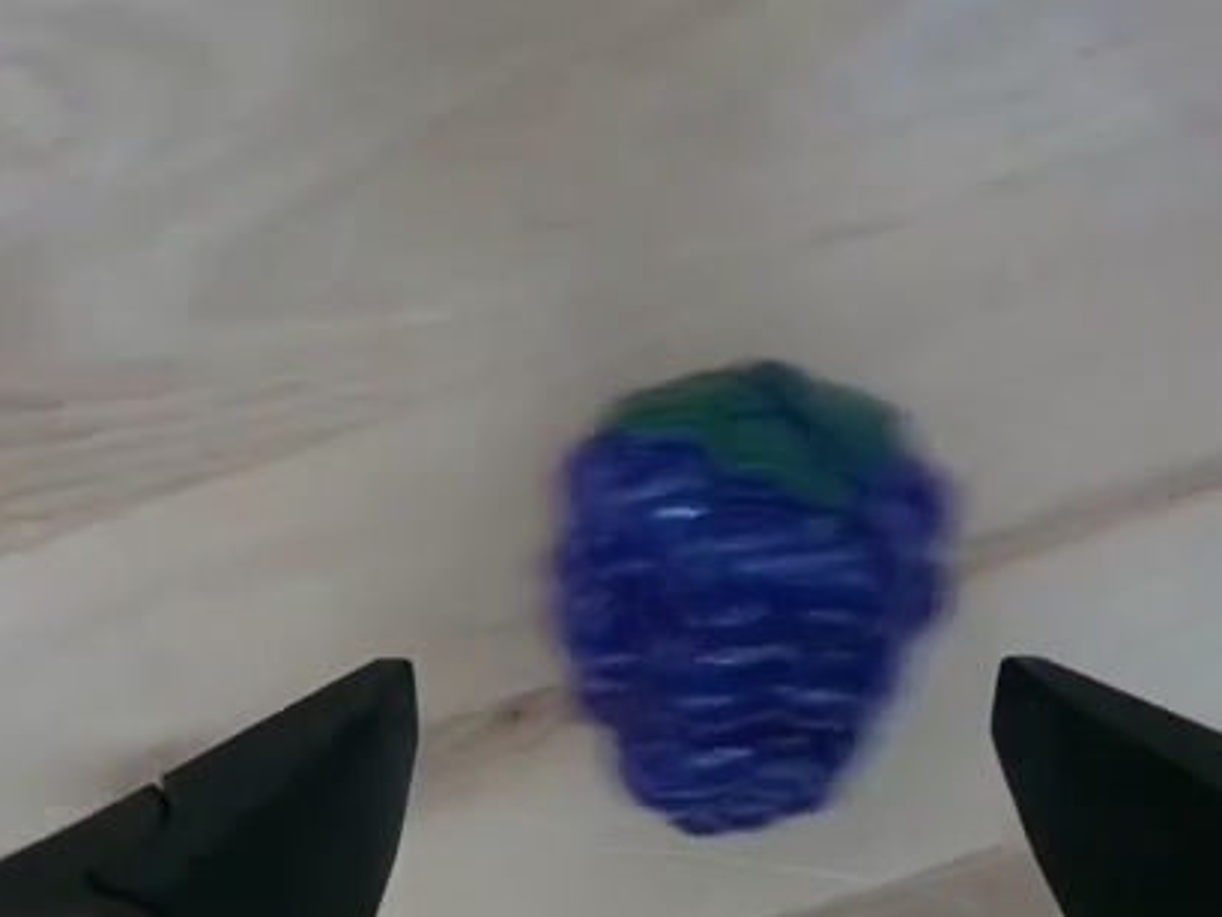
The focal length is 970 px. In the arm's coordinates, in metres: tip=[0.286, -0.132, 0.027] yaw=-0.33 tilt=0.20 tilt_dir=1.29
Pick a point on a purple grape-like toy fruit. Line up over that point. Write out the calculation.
Purple grape-like toy fruit: pixel (754, 500)
Where the gripper would land: (715, 708)
Offset right in the picture ≈ 0.003 m
Offset up in the picture ≈ 0.024 m
Picture right, in the arm's axes = (cos(yaw), sin(yaw)) = (cos(-0.33), sin(-0.33)) = (0.946, -0.324)
Picture up, in the arm's axes = (-sin(yaw), cos(yaw)) = (0.324, 0.946)
Move = offset right × picture right + offset up × picture up = 0.003 × (0.946, -0.324) + 0.024 × (0.324, 0.946) = (0.011, 0.022) m
New position = tip + move = (0.286, -0.132) + (0.011, 0.022) = (0.297, -0.110) m
Length of the move = √(0.011² + 0.022²) = 0.025 m
Lined up to begin with (within 0.02 m)? 0.025 ≥ 0.02, so no
